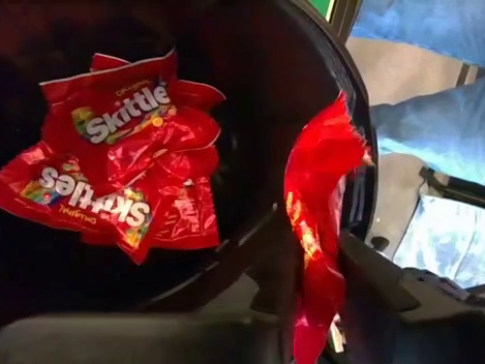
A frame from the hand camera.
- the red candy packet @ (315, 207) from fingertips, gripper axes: 2 millimetres to the left, 20 millimetres up, 13 millimetres back
